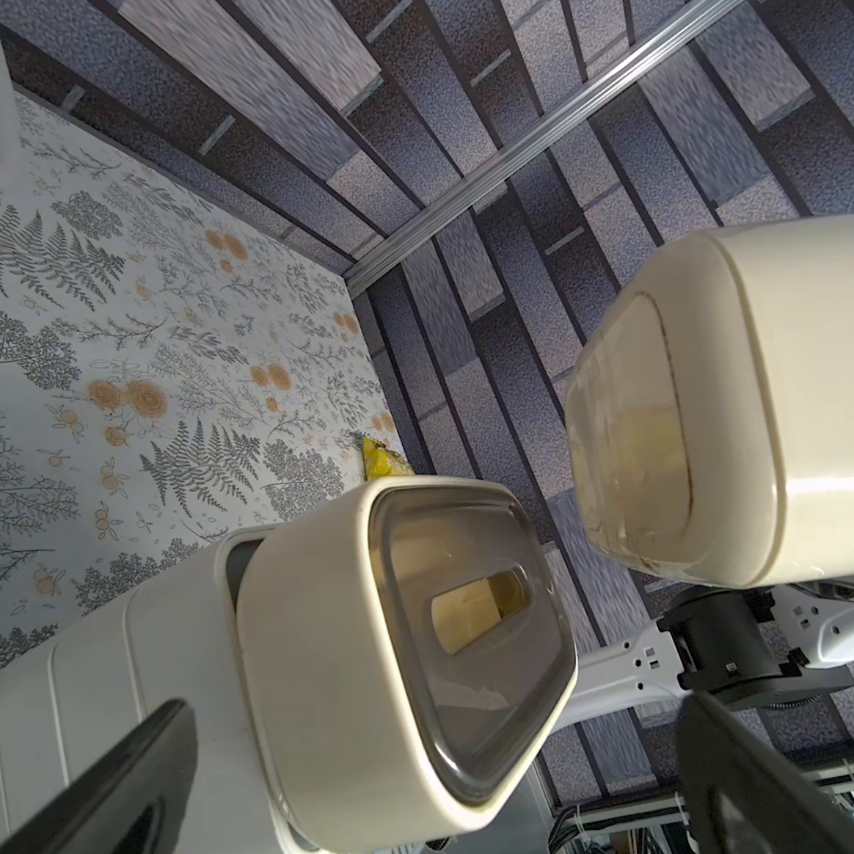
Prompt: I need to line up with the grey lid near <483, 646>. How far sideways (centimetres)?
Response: Probably 2.3 centimetres to the right.

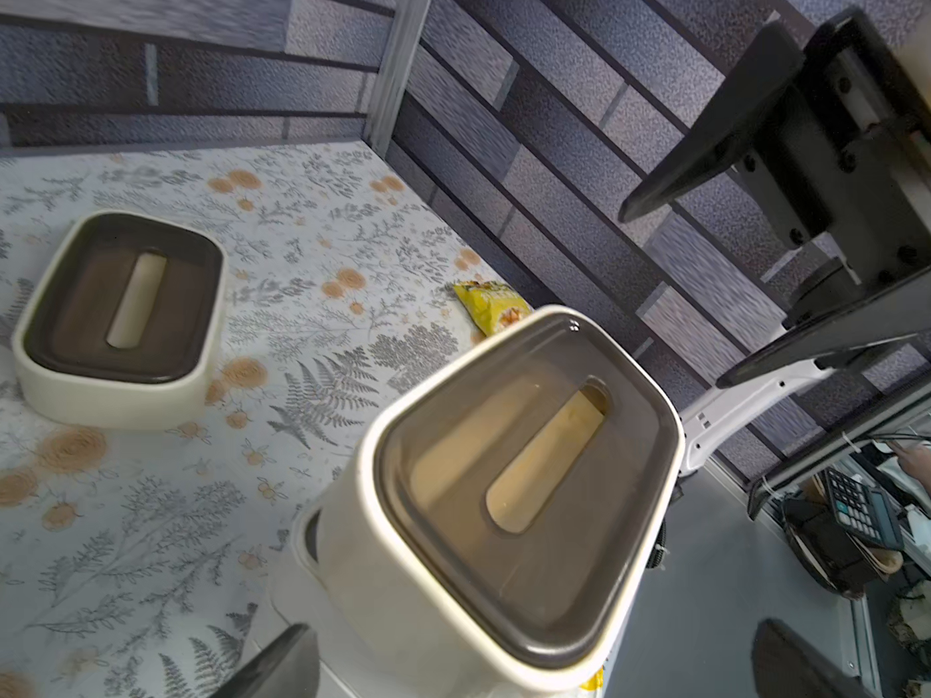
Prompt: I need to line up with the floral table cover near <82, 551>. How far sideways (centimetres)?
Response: Probably 33.0 centimetres to the left.

